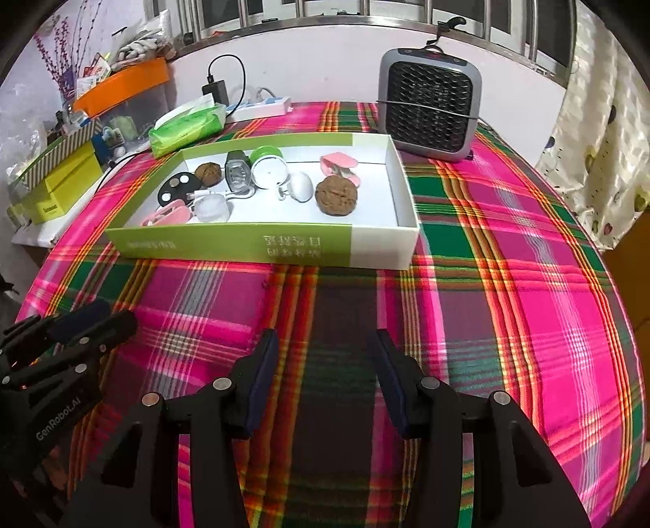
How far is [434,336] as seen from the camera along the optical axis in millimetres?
125

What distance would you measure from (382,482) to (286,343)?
8.7 cm

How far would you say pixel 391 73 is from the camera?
7.72 inches

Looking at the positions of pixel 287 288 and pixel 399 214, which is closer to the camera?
pixel 287 288

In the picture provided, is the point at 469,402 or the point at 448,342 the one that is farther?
the point at 448,342

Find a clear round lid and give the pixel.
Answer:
(211, 208)

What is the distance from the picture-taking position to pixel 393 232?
13.0 cm

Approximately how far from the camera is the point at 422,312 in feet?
0.444

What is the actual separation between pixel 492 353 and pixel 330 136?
22.9cm

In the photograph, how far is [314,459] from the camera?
0.294 feet

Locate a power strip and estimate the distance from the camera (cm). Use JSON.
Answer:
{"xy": [260, 107], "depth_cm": 38.0}

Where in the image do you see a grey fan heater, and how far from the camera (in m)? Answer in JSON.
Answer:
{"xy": [431, 102], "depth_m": 0.201}

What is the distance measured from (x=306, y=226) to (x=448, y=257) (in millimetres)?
101

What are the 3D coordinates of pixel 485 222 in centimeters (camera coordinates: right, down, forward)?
(14.2, -4.4, 18.3)

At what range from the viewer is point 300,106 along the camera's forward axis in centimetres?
43.5

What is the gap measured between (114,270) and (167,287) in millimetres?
80

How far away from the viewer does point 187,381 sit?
11.3cm

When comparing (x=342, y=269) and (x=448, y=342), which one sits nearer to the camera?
(x=448, y=342)

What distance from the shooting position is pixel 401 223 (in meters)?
0.170

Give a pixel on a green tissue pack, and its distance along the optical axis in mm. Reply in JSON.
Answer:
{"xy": [187, 128], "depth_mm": 325}

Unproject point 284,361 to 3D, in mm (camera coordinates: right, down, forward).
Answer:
(-20, 46, 122)
